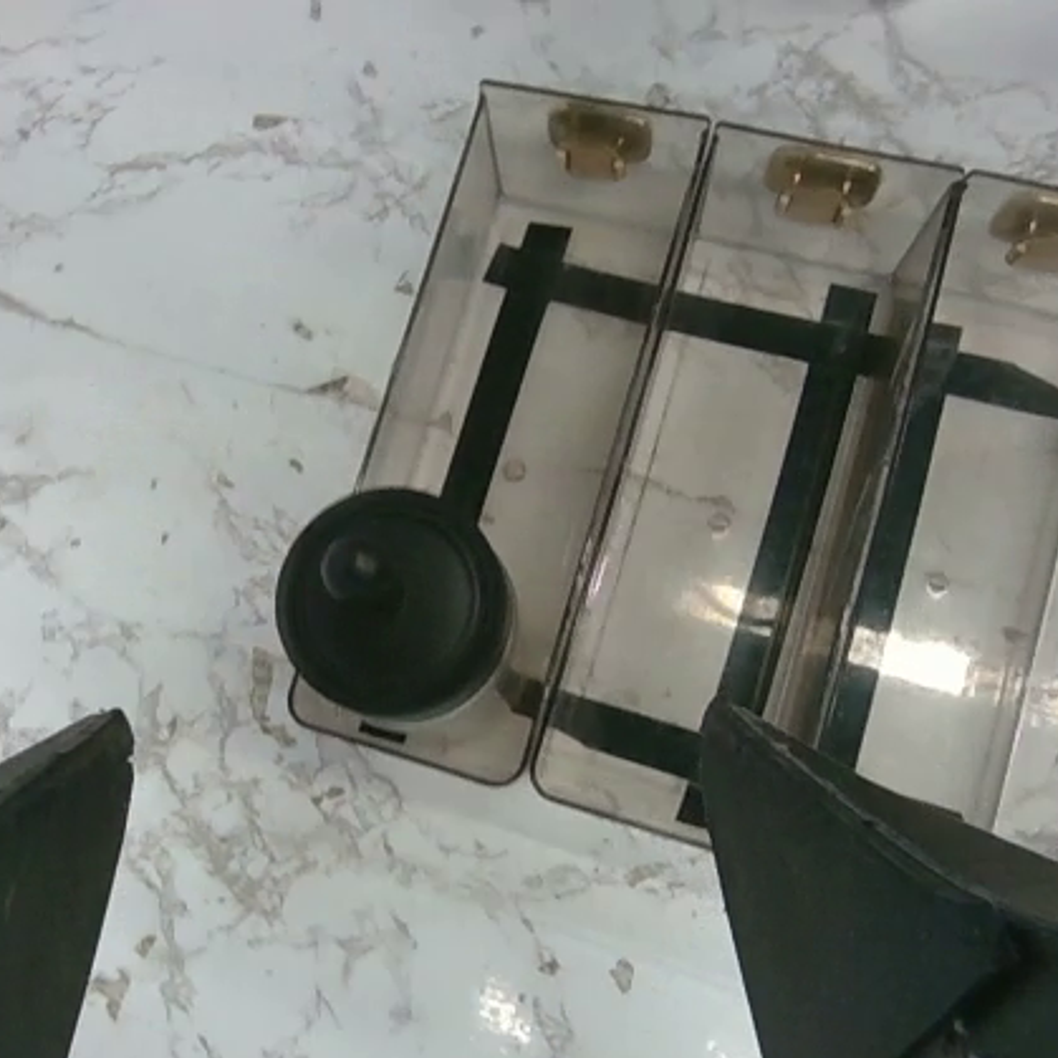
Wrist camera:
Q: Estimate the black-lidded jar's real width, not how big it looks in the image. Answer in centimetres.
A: approximately 6.3 cm
